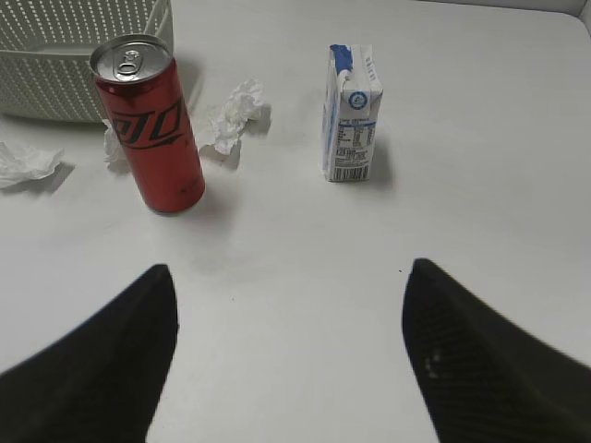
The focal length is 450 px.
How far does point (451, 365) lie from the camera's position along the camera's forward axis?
93 mm

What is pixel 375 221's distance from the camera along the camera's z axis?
393mm

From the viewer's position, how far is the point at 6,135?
17.91 inches

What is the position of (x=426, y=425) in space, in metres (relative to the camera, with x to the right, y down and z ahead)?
(0.082, 0.141, 0.291)

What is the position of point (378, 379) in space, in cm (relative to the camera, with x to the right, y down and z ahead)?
(5.5, 11.9, 30.9)

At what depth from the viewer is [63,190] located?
1.346ft

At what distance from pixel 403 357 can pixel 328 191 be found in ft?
0.52

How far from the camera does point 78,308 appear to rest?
1.111 feet

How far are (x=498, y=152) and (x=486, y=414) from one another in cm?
41.3

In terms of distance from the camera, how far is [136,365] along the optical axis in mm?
93

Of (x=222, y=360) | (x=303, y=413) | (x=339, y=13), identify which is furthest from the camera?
(x=339, y=13)

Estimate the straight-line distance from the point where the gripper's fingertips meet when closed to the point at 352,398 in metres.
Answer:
0.21

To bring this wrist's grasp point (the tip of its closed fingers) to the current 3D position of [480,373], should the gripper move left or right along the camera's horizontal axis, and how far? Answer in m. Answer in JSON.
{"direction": "right", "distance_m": 0.033}

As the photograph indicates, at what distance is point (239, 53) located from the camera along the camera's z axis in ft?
1.79

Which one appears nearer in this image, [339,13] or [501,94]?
[501,94]

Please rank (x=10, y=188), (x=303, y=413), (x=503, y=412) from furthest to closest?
(x=10, y=188)
(x=303, y=413)
(x=503, y=412)

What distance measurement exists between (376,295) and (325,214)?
0.09 meters

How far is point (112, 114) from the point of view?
312mm

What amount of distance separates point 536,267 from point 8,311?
40.5cm

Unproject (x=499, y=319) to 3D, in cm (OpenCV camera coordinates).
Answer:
(3.9, 2.3, 8.9)

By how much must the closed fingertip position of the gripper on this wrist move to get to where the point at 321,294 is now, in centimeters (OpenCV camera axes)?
(2.0, 4.4, 22.7)

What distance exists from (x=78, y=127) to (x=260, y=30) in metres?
0.25

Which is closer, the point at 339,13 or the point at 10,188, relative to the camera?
the point at 10,188

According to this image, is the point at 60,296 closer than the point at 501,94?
Yes

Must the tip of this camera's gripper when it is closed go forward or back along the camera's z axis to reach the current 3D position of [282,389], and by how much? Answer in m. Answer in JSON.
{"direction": "forward", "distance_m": 0.183}

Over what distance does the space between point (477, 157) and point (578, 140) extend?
0.11 meters

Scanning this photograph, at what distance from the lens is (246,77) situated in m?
0.52
